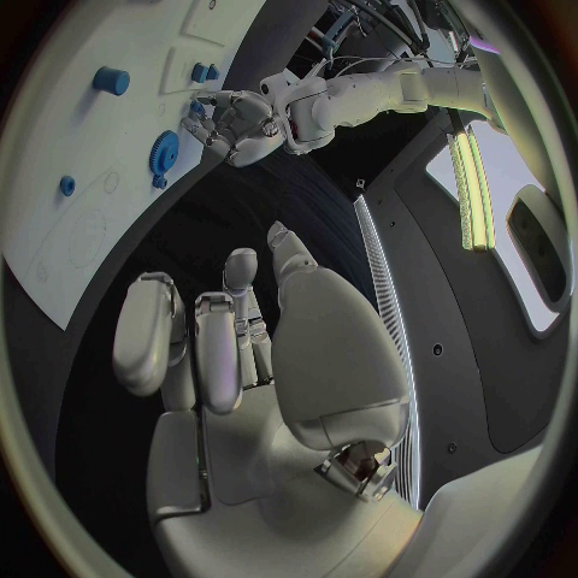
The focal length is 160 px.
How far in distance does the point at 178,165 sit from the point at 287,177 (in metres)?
1.502

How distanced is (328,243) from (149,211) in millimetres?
1482

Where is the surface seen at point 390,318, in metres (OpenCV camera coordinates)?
(1.119, 0.252, 1.486)

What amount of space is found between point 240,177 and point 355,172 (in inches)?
96.42

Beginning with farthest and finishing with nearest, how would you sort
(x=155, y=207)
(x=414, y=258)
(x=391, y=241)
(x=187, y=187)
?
(x=391, y=241)
(x=414, y=258)
(x=187, y=187)
(x=155, y=207)

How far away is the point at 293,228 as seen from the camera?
49.36 inches

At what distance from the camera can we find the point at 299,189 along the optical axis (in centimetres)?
160.7

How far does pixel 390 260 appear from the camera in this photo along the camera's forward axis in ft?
5.685

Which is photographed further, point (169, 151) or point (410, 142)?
point (410, 142)

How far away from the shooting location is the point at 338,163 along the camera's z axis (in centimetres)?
250.1

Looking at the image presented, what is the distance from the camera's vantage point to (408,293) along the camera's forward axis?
1.382m

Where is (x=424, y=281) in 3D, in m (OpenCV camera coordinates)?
(1.391, -0.061, 1.258)

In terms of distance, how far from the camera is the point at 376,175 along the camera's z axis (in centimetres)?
249.6

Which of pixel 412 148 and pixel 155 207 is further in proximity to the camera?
pixel 412 148

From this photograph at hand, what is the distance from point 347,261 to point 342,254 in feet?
0.270

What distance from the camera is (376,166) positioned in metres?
2.405

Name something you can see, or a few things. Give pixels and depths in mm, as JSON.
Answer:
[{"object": "gear", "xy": [163, 149], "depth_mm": 171}]

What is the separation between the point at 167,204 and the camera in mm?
305
